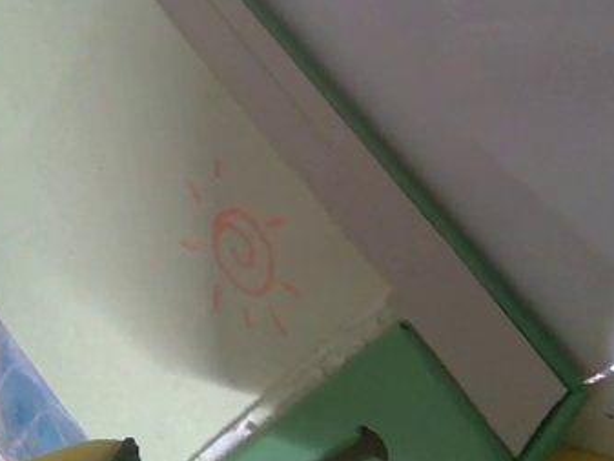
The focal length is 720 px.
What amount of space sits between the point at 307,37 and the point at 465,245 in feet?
0.10

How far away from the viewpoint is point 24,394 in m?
0.19

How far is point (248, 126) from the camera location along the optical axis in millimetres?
83

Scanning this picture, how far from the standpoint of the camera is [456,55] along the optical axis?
0.251ft

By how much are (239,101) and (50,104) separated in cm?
3.9

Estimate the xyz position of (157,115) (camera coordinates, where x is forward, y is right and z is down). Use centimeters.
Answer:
(9.2, -1.9, -1.5)

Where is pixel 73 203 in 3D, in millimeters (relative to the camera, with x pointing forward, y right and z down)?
(113, -37, -4)

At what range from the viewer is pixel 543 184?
0.07m

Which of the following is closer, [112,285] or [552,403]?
[552,403]

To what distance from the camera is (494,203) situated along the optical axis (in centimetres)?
8.0

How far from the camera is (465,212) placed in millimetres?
83

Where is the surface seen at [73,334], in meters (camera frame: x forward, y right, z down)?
(0.129, -0.042, 0.019)

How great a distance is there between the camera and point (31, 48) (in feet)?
0.34

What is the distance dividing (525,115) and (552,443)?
0.04 meters

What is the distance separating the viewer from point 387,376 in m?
0.08

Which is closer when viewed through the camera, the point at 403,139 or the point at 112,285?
the point at 403,139

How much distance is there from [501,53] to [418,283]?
2.6 cm

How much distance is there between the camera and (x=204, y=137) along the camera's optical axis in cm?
8.8
